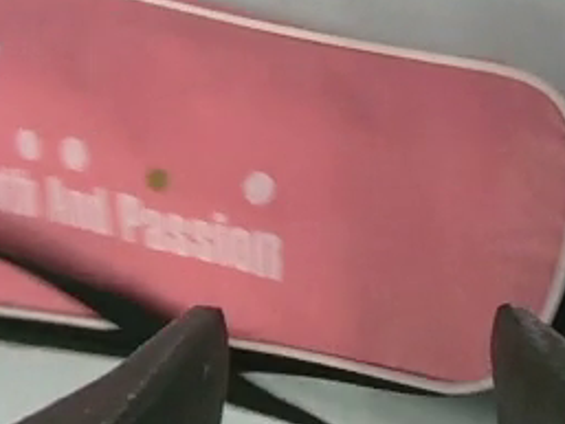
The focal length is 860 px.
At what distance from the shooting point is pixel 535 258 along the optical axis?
0.750 ft

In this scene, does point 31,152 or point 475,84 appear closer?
point 475,84

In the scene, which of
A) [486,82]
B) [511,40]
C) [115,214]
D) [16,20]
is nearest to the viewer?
[486,82]

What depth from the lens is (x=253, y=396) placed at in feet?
0.944

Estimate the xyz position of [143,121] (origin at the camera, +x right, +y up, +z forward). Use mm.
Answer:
(-47, 31, 297)

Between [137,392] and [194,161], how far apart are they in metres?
0.185

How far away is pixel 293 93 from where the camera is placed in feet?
0.889

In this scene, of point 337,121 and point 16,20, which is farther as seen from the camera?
point 16,20

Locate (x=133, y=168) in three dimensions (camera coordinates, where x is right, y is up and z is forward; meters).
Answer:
(-0.051, 0.016, 0.297)

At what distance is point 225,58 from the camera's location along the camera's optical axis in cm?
29.1

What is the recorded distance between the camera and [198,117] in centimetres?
28.7

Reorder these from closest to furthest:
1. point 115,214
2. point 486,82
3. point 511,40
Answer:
point 486,82 < point 511,40 < point 115,214

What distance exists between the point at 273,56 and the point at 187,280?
79 mm

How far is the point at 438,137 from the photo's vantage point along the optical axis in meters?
0.242

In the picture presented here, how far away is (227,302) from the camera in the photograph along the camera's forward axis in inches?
10.99

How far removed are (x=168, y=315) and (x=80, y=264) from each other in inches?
1.69

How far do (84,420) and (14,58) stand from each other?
269mm

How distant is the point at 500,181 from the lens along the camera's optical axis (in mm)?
231

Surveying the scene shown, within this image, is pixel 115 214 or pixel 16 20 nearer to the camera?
pixel 115 214

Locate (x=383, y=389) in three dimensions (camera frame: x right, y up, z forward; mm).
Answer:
(33, -59, 284)

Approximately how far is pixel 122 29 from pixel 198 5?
0.030 m

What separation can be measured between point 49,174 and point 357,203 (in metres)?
0.127

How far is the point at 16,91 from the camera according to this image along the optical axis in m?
0.331
